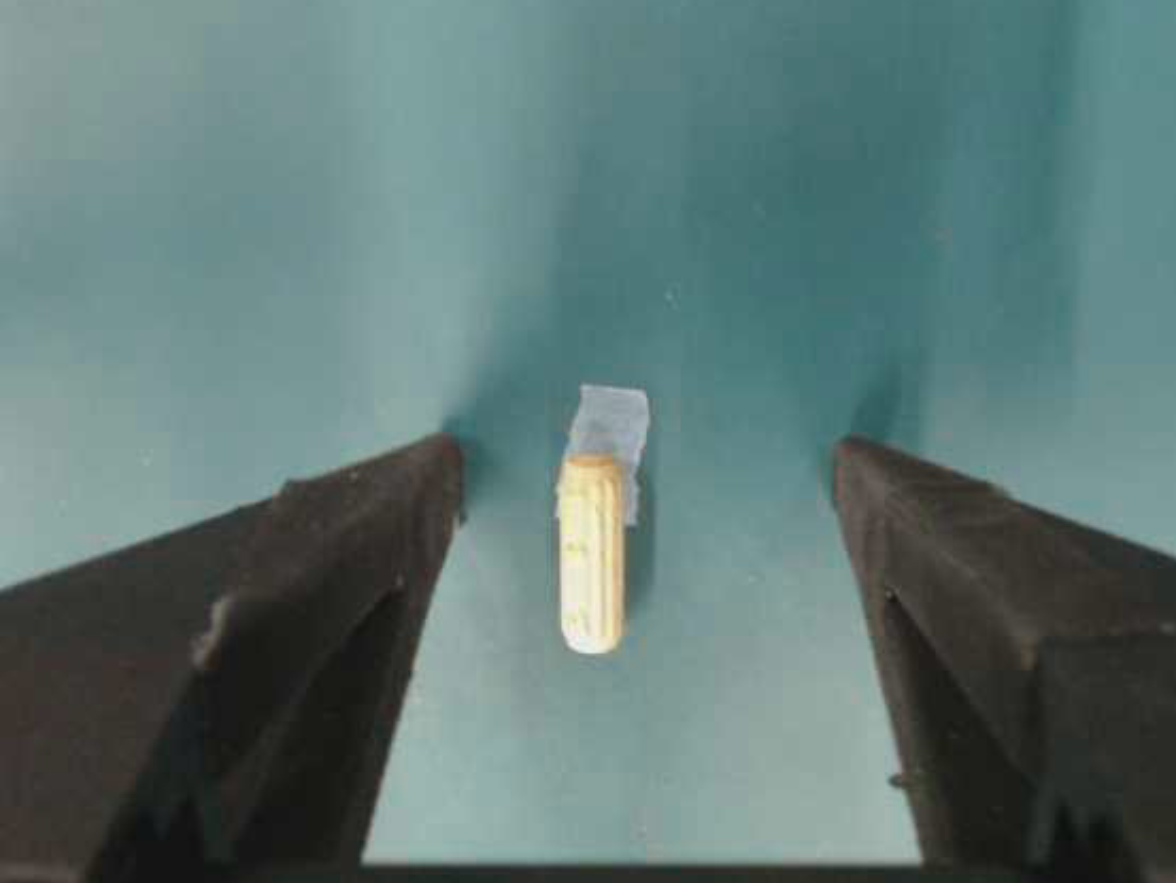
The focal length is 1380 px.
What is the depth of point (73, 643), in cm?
9.0
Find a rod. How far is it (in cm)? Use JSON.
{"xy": [594, 550], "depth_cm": 18.0}
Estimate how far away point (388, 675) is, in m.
0.13
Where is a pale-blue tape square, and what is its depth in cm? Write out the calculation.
Location: (611, 415)
Opposite edges: (567, 449), (643, 459)
Apparent size = √((643 − 567)² + (459 − 449)²) = 77 px
Physical size ≈ 1.0 cm
Distance from the camera = focal length × physical size ÷ apparent size = 1380 × 1.0 ÷ 77 = 17.9 cm
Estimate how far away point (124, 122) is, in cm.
17.5
